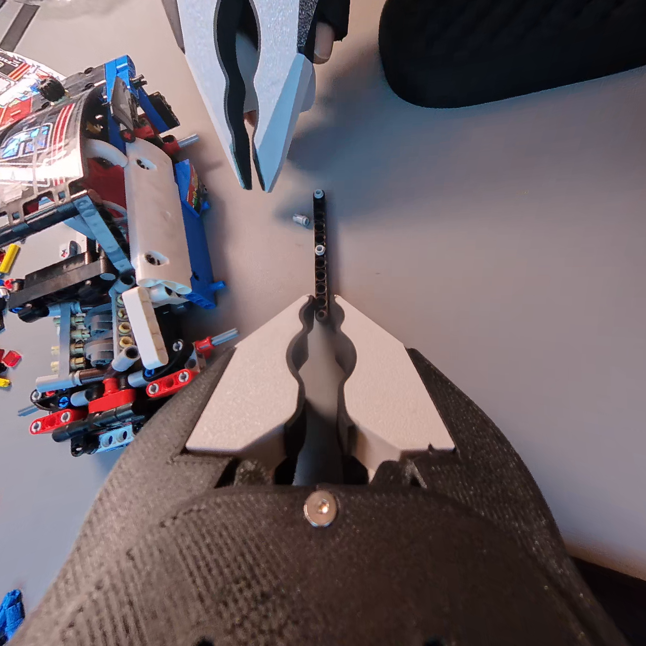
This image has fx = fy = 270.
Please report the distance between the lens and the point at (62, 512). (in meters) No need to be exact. 0.15 meters.
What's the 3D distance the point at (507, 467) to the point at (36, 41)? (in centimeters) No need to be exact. 56 centimeters.
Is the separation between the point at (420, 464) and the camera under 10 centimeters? Yes.
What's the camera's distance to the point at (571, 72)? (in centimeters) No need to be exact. 16 centimeters.
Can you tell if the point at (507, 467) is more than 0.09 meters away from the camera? No.
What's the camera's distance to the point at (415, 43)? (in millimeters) 177 millimeters.
